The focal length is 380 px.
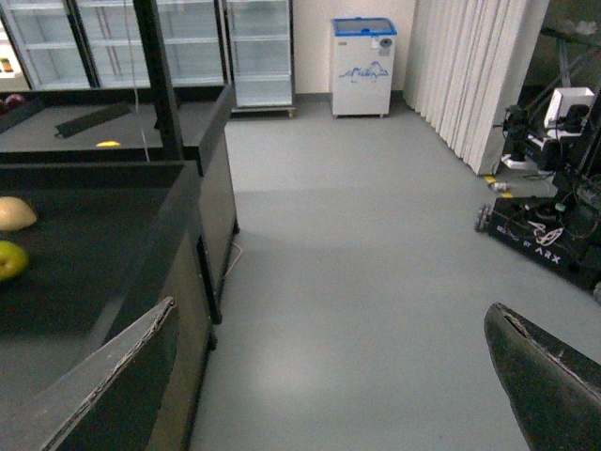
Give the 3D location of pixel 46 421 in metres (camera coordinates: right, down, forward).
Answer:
(-0.042, 0.031, 0.061)

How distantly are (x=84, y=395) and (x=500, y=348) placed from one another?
0.09 metres

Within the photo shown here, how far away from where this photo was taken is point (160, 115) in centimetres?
96.3

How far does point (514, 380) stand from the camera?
88mm

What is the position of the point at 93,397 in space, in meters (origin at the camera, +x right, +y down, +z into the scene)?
(-0.037, 0.030, 0.066)

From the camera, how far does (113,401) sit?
0.07m

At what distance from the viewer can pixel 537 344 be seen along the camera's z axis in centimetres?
8.0

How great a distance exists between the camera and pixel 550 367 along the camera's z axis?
0.08 m

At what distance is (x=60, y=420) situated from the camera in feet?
0.20

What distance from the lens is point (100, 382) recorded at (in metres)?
0.07

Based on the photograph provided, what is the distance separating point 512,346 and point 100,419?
89 millimetres

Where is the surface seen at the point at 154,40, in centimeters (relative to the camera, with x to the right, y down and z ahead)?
(-34.8, -45.1, 88.4)

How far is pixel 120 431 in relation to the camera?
74 millimetres

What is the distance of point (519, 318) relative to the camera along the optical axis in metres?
0.09
